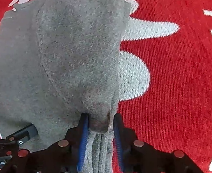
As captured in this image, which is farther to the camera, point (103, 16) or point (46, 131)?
point (46, 131)

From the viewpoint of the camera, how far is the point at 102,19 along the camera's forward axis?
113 millimetres

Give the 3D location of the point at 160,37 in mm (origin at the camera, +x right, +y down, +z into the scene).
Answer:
(59, -52, 131)

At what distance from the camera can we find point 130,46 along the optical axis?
142 millimetres

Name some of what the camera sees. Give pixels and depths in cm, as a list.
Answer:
- grey garment [61,57]: 12.6 cm
- red mat [192,66]: 11.9 cm

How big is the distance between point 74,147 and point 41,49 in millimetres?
108

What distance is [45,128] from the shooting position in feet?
0.488

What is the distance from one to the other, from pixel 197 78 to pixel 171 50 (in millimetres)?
41

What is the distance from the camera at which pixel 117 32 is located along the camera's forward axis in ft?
0.373

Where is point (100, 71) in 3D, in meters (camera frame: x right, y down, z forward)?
(-0.005, -0.013, 0.118)

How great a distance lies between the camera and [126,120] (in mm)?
143

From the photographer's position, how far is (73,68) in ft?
0.402

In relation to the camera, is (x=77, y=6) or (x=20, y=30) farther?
(x=20, y=30)

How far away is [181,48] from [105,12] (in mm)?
86

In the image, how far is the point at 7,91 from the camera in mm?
155

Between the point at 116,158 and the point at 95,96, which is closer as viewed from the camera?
the point at 95,96

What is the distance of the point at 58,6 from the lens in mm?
123

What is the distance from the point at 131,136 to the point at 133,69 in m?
0.074
